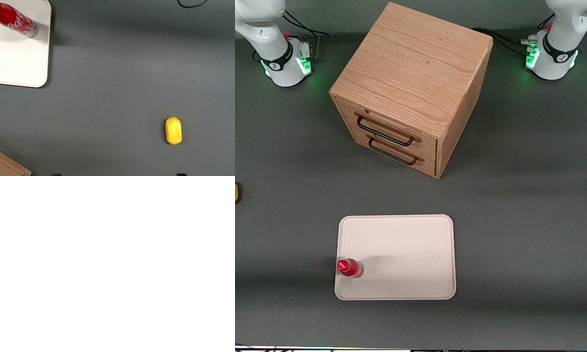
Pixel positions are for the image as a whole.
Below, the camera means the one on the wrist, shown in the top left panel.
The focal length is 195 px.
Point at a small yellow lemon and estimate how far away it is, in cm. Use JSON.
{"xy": [173, 130], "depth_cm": 56.4}
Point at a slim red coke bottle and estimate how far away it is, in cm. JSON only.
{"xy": [6, 15], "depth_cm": 44.8}
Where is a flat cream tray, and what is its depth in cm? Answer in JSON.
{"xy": [11, 65], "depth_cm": 59.5}
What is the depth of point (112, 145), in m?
0.616
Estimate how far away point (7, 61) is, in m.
0.594
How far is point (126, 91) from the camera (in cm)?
59.8
